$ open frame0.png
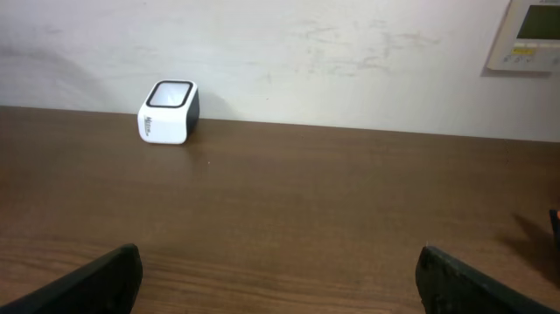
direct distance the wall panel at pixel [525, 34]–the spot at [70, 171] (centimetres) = 80
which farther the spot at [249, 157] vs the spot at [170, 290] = spot at [249, 157]
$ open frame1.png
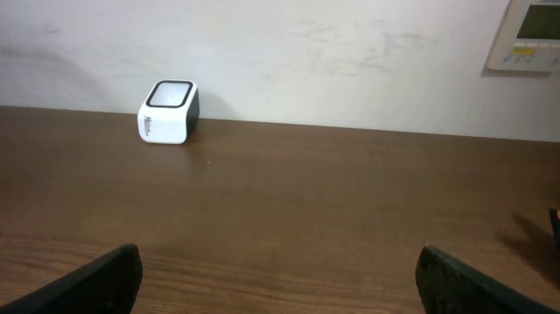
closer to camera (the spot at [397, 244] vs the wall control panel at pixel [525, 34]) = spot at [397, 244]
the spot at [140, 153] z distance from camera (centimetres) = 50
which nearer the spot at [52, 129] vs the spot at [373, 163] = spot at [373, 163]
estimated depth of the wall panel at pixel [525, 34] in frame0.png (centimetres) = 50
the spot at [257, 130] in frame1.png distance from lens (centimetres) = 59
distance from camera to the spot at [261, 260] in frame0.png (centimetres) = 30
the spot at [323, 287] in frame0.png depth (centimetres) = 27
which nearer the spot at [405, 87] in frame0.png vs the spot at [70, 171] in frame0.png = spot at [70, 171] in frame0.png
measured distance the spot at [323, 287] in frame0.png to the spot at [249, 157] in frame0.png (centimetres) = 27
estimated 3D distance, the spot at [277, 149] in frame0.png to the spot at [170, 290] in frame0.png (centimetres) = 31
